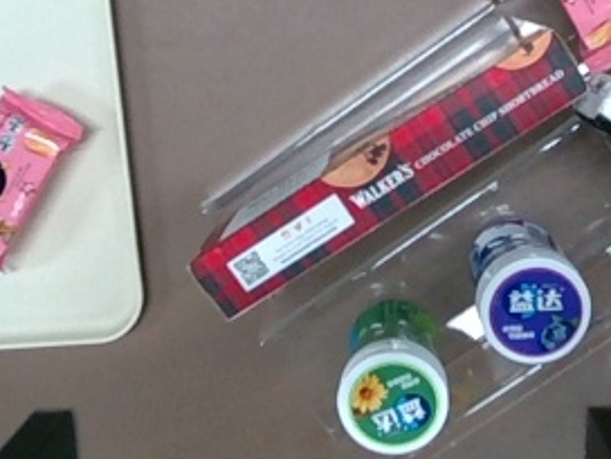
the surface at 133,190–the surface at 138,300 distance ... 7.6 centimetres
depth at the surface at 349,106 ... 57.1 centimetres
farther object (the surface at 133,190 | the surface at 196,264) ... The surface at 133,190
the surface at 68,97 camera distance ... 59.3 centimetres
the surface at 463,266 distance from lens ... 57.4 centimetres
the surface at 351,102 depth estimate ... 57.2 centimetres
